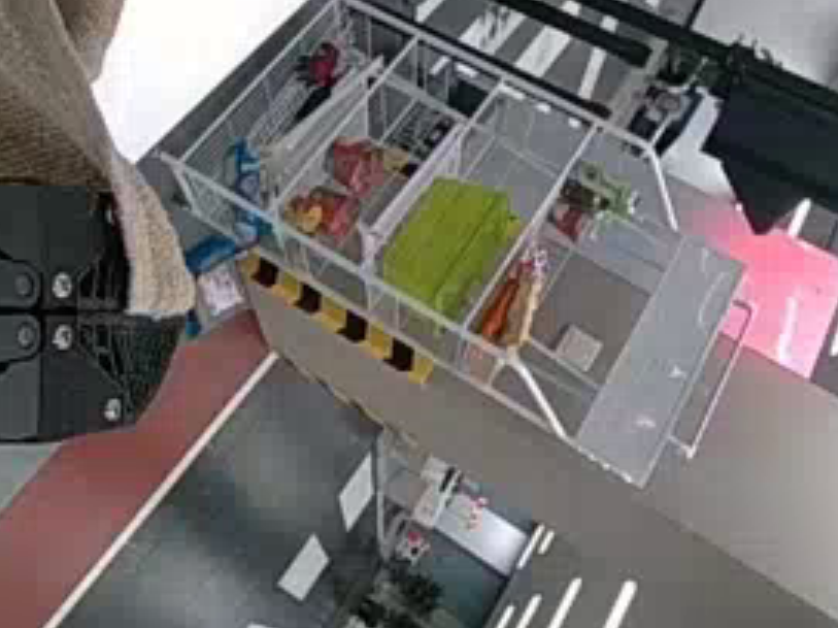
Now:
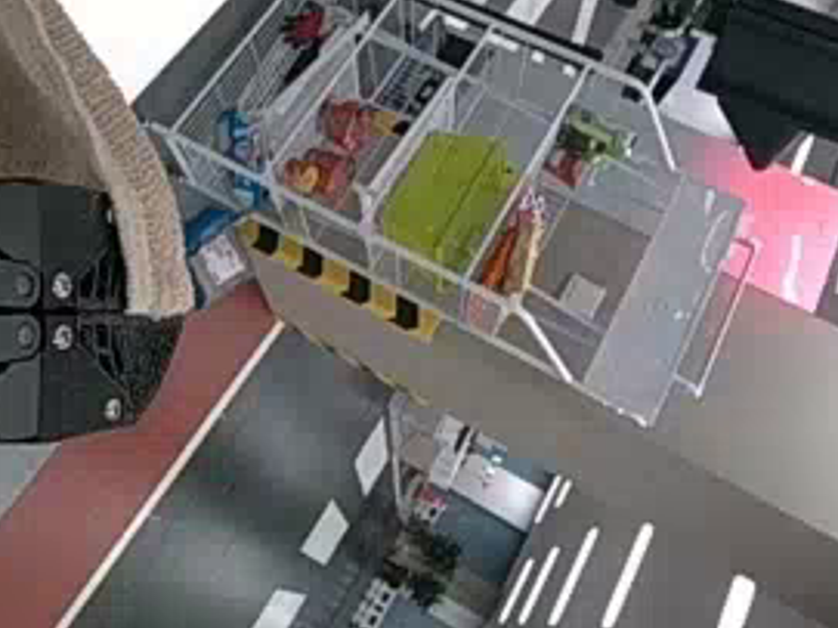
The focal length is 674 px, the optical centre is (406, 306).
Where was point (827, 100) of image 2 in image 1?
[827, 172]
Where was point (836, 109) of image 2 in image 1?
[836, 181]
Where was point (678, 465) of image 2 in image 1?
[667, 526]
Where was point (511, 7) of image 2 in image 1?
[520, 59]
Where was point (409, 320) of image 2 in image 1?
[404, 362]
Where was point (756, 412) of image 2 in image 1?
[747, 477]
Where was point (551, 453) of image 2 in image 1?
[538, 504]
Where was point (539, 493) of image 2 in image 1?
[523, 537]
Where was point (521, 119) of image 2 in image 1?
[527, 170]
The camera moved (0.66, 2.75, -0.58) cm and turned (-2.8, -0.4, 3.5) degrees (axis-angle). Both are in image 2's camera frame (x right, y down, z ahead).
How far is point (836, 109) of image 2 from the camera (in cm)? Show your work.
In image 1: (836, 181)
Lens distortion: small
Without the rotation = (836, 181) rotated by (2.8, 0.4, -3.5) degrees = (838, 119)
Parallax in y = 119 - 109 = 10 px
Pixels from centre = 119 - 306 = -187 px
Depth = (focal length * move down - pixels from centre * move ahead) / parallax = (674 * 2.75 - (-187) * (-0.58)) / 10 = (1853.5 - 108.46) / 10 = 1745.04 / 10 = 174.5 cm
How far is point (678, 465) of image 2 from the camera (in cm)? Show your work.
In image 1: (667, 526)
Lens distortion: small
Without the rotation = (667, 526) rotated by (2.8, 0.4, -3.5) degrees = (681, 474)
Parallax in y = 474 - 465 = 9 px, too small to triangulate
Estimated depth ≈ 207.1 cm
